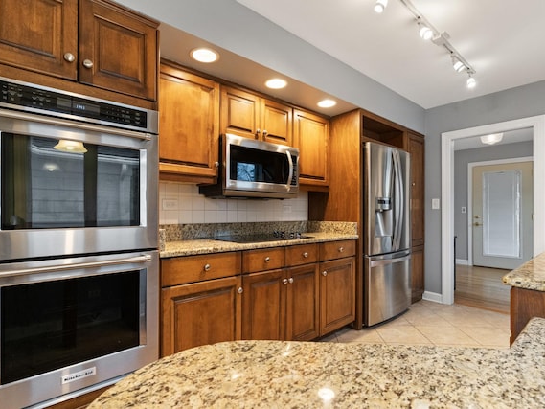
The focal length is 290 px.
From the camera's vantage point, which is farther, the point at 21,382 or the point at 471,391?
the point at 21,382

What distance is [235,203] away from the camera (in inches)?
103

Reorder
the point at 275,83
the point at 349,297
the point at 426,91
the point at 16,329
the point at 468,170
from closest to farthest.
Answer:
1. the point at 16,329
2. the point at 275,83
3. the point at 349,297
4. the point at 426,91
5. the point at 468,170

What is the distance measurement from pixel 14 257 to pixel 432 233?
13.2 ft

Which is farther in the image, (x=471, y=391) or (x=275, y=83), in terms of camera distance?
(x=275, y=83)

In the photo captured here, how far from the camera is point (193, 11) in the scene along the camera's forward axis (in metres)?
1.65

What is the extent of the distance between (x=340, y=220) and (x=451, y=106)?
2167 mm

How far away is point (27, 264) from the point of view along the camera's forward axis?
1167 millimetres

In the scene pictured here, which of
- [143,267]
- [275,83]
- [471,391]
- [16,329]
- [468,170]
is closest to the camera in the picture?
[471,391]

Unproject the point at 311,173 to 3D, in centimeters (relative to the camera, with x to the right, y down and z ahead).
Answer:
(38, -30, 284)

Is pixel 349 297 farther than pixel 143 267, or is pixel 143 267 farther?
pixel 349 297

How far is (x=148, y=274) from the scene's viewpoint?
58.4 inches

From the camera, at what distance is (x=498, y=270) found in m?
5.53

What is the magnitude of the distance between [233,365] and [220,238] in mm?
1925

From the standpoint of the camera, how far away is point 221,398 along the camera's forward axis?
1.31ft

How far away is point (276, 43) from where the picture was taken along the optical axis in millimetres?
2069

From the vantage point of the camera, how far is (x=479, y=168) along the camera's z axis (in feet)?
19.4

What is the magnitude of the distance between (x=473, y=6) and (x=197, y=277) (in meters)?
2.47

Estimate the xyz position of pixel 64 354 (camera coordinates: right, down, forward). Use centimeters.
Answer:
(-92, 66, 128)

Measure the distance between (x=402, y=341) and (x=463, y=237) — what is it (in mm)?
4463

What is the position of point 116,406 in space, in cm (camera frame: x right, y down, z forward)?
(-21, 27, 39)

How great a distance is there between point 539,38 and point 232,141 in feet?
8.30

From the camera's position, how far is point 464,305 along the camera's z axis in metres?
3.61
